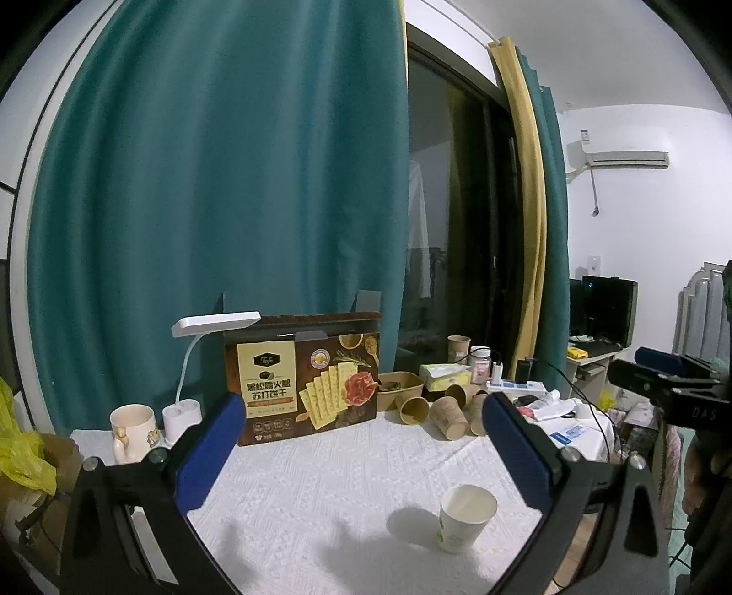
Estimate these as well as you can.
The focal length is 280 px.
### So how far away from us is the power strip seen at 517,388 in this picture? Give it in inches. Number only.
28.7

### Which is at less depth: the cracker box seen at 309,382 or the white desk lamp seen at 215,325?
white desk lamp

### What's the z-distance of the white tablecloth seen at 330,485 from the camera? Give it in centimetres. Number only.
40.8

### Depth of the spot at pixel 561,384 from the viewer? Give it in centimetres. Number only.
108.6

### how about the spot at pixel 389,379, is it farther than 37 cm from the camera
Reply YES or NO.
YES.

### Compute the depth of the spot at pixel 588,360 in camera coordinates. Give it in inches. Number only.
41.8

